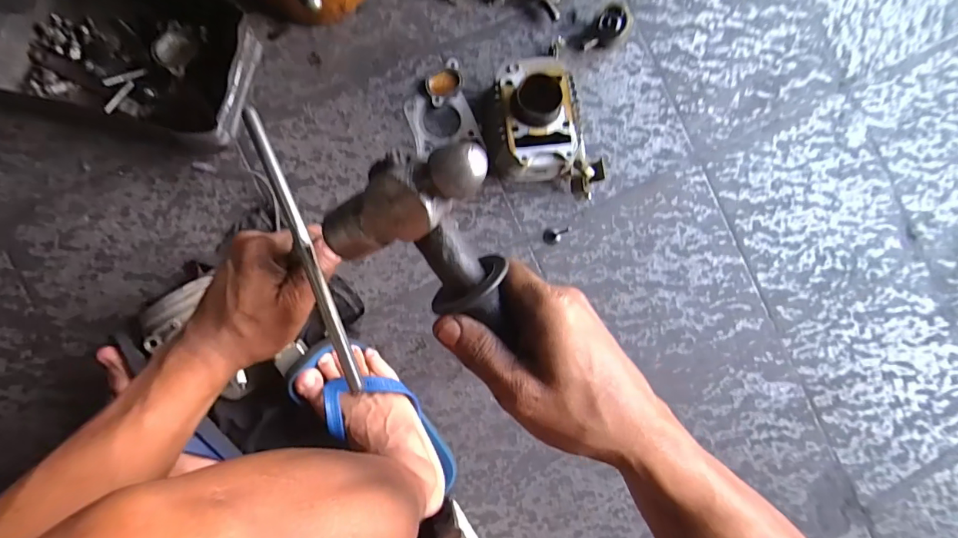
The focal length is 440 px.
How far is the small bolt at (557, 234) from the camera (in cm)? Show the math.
Edges: (542, 233), (569, 231)
Real size ≈ 3.9 cm
Apparent size = √((569 - 542)² + (233 - 231)²) = 27 px
Depth = focal length · real size / apparent size = 440 · 3.9 / 27 = 63.6 cm
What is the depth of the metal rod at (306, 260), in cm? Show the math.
Edges: (246, 105), (360, 392)
Real size ≈ 19.8 cm
Apparent size = √((360 - 246)² + (392 - 105)²) = 309 px
Depth = focal length · real size / apparent size = 440 · 19.8 / 309 = 28.2 cm
